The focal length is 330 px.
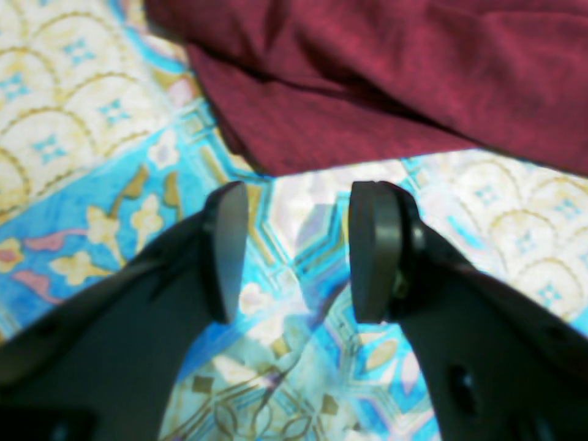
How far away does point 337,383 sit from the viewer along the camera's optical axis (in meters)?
0.140

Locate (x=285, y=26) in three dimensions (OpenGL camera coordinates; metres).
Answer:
(-0.003, 0.077, -0.133)

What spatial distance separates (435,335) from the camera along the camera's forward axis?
0.260ft

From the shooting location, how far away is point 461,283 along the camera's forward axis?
69 millimetres

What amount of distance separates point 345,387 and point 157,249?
0.335ft

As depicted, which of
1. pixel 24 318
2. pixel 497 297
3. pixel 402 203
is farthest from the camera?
pixel 24 318

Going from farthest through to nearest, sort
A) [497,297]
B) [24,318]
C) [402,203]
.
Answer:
[24,318]
[402,203]
[497,297]

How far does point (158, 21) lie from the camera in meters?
0.145

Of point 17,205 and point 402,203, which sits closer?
point 402,203

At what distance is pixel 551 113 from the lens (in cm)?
15.0

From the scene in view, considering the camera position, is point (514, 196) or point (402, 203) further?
point (514, 196)

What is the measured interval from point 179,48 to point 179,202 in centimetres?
6.7

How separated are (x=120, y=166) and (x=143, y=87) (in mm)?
35

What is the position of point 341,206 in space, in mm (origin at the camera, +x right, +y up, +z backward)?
(21, 6, -147)

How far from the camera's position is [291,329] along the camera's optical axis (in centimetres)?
14.0

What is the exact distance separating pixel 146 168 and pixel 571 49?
206mm

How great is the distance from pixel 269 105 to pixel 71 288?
0.358ft

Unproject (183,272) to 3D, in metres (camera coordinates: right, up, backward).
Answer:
(-0.027, -0.013, -0.084)

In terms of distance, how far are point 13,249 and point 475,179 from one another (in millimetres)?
199

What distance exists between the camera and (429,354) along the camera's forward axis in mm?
82

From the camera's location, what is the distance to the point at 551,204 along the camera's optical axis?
15.4 centimetres

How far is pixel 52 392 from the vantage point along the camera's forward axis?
0.049 metres
